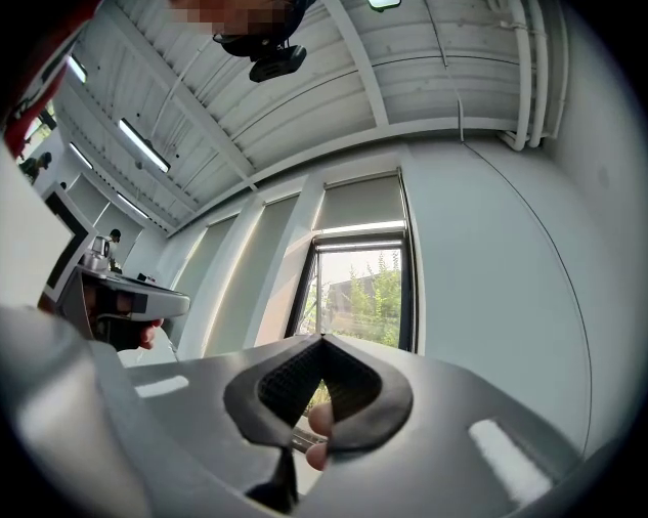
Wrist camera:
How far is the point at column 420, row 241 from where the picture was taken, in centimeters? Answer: Roughly 63.9 centimeters.
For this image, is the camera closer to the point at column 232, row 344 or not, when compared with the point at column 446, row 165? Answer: no
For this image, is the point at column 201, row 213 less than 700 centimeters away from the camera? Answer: yes
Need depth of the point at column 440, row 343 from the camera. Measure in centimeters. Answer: It's about 42.0 centimeters away.
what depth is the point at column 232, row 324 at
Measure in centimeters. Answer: It's roughly 116.3 centimeters from the lens.
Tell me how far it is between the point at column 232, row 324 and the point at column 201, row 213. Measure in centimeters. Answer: 280.0 centimeters or so.
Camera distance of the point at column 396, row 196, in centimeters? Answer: It's roughly 110.8 centimeters from the lens.
